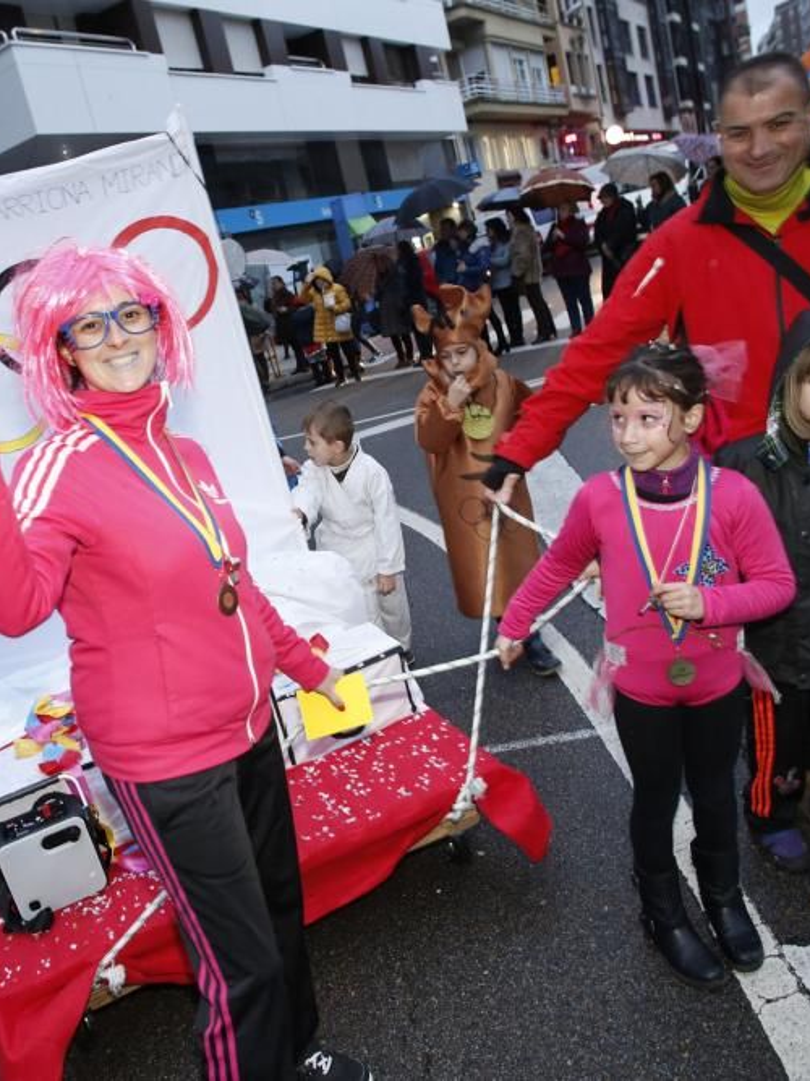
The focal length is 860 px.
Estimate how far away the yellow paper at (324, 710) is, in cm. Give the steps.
Edge pixels: (300, 716), (371, 699)
Physical size ≈ 22.3 cm
Size in the image = sqrt((371 - 300)^2 + (716 - 699)^2) = 73 px
Depth = focal length * physical size / size in the image = 860 * 22.3 / 73 = 262.7 cm
